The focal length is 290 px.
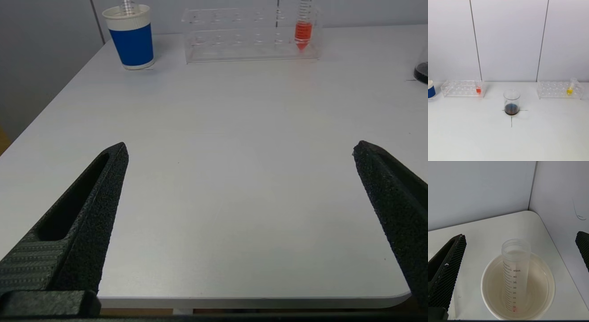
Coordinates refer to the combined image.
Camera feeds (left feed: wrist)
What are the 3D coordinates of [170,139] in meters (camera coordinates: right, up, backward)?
(-0.055, 0.027, -0.362)

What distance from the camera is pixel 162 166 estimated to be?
12.83 inches

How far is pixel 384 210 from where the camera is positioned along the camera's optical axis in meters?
0.099

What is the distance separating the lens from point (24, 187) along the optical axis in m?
0.318

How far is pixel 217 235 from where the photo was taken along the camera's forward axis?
0.832ft

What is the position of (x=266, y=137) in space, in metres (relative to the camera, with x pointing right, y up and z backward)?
(0.065, 0.029, -0.352)

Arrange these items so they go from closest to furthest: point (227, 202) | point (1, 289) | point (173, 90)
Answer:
point (1, 289)
point (227, 202)
point (173, 90)

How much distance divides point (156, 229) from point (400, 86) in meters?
0.410

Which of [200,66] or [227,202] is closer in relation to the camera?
[227,202]

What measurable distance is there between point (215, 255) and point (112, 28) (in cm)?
41.9

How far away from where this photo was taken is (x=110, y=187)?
0.101m

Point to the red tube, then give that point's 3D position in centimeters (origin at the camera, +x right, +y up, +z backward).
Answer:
(303, 31), at (15.5, 22.5, -49.3)

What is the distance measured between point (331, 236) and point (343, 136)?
0.482 ft

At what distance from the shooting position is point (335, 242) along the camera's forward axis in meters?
0.239

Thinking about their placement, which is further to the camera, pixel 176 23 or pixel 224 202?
pixel 176 23

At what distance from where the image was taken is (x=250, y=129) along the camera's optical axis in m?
0.367

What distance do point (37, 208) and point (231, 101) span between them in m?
0.277

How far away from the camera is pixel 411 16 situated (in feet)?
2.059
